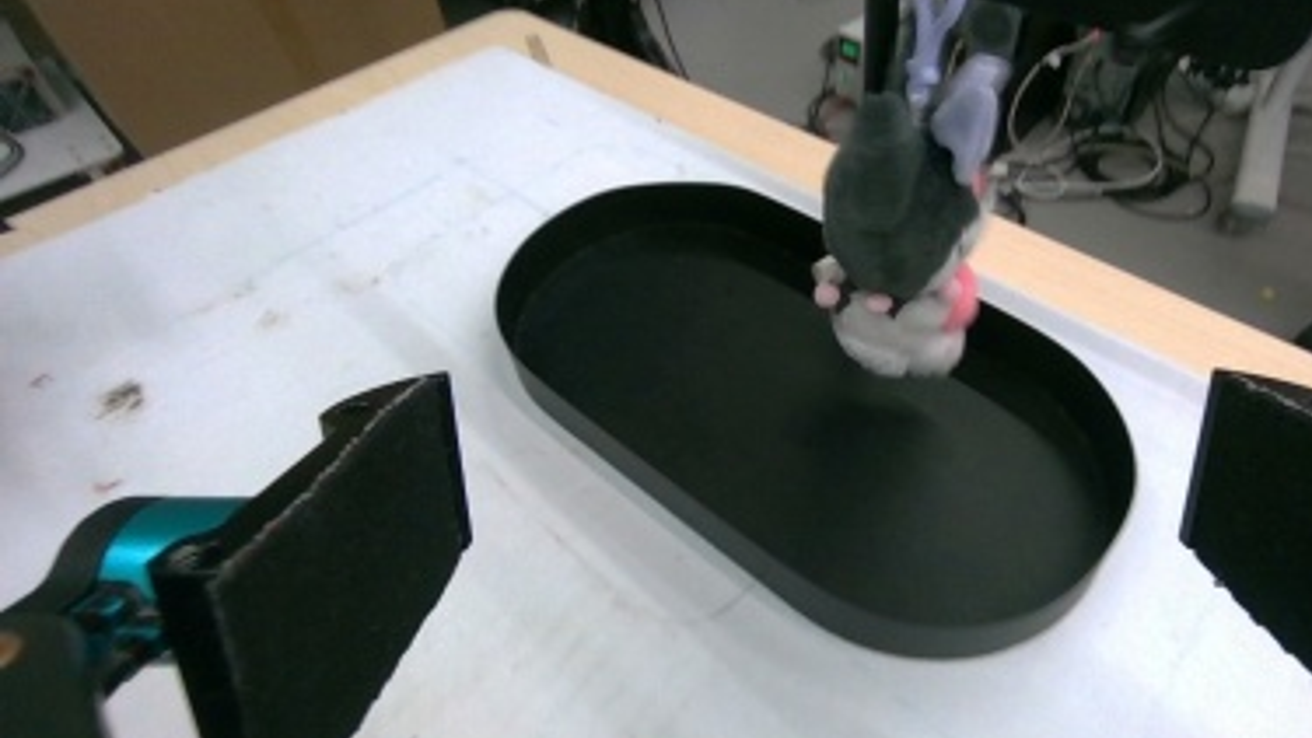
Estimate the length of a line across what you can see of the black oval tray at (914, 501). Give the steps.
True span ≈ 29.0 cm
Edge pixels: (507, 267), (1095, 561)
Span in the image = √((1095 − 507)² + (561 − 267)²) = 657 px
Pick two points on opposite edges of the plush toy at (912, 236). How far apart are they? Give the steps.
True span ≈ 5.3 cm
Edge pixels: (825, 233), (975, 239)
Span in the image = √((975 − 825)² + (239 − 233)²) = 150 px
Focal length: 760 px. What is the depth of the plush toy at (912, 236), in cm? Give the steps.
Distance = focal length × true span / span in the image = 760 × 5.3 / 150 = 26.9 cm
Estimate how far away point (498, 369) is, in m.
0.36
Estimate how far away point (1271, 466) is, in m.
0.08
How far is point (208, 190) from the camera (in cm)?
48.2
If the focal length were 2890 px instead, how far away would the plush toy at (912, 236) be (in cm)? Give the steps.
Distance = focal length × true span / span in the image = 2890 × 5.3 / 150 = 102.1 cm
